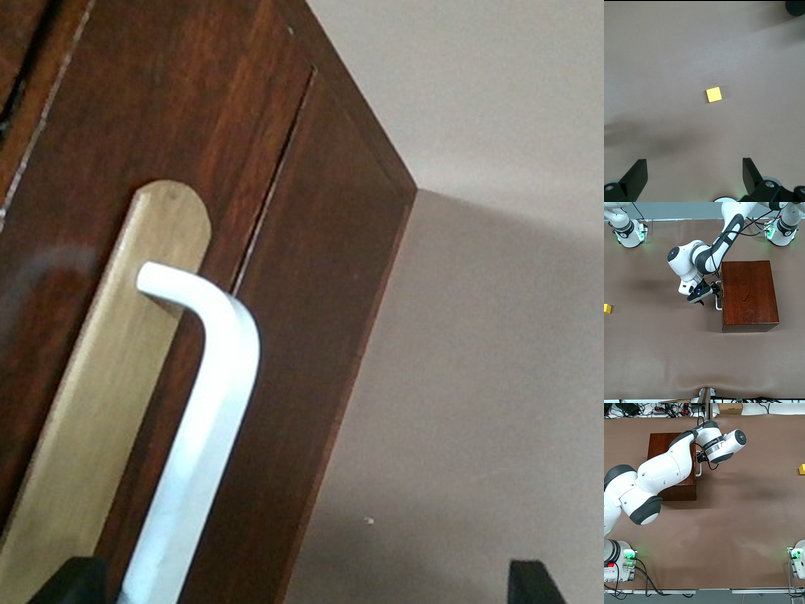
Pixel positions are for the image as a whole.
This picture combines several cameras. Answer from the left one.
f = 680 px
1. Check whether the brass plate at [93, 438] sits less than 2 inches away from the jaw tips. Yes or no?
No.
